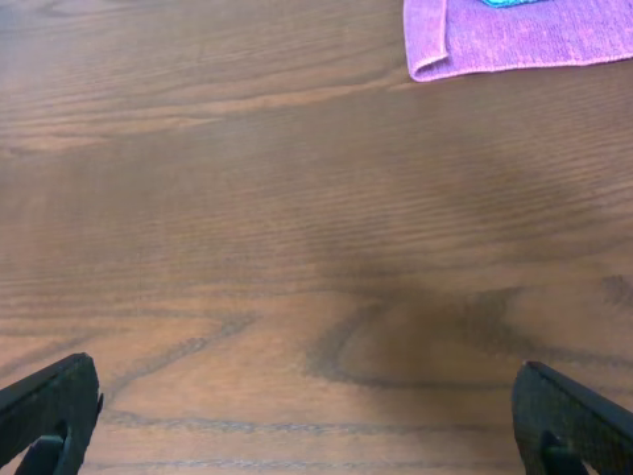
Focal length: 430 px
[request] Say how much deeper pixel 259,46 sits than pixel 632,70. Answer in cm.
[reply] Roughly 8.4cm farther from the camera.
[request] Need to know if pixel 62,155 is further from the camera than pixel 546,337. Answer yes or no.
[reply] Yes.
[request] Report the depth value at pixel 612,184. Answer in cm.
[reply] Roughly 27.7cm from the viewpoint.
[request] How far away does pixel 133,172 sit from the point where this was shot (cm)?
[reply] About 34.7cm from the camera.
